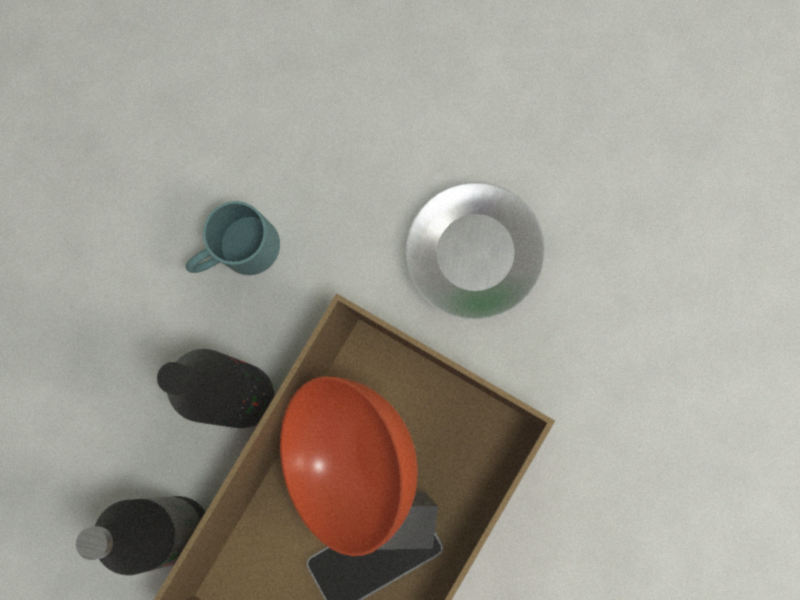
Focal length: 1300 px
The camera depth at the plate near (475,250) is 1.5m.
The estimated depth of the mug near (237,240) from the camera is 1.5m.
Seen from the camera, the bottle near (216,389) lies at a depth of 1.3m.
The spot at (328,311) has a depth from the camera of 1.3m.
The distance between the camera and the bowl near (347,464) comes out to 1.4m.
